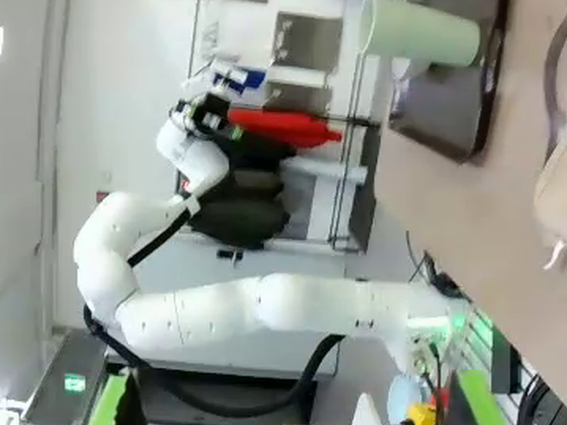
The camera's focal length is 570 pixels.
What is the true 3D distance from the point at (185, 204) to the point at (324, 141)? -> About 3.24 m
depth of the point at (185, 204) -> About 1.24 m
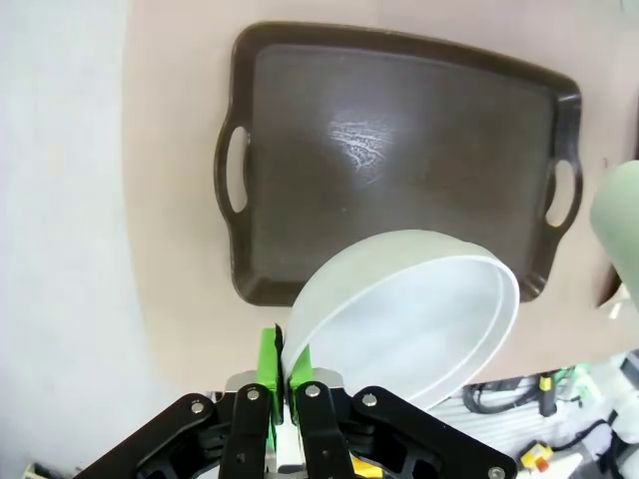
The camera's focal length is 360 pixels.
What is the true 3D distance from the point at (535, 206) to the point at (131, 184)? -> About 0.47 m
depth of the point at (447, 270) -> About 0.16 m
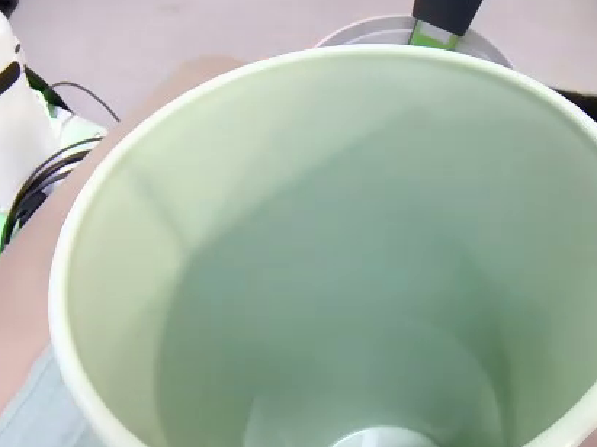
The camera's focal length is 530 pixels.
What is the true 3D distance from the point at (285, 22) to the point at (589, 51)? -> About 1.54 m
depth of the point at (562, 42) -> About 2.31 m
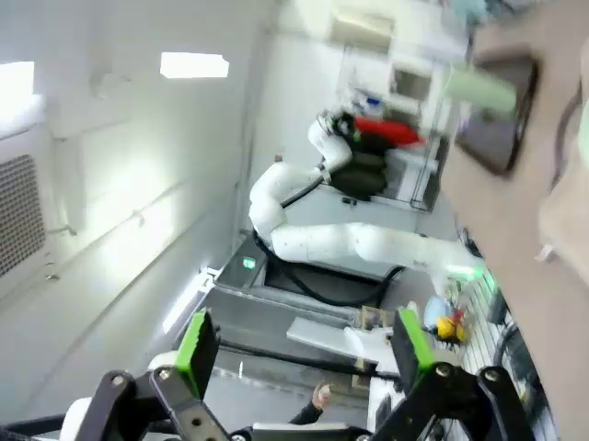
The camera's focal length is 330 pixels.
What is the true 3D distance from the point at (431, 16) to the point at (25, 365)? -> About 5.15 m
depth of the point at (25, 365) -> About 1.25 m
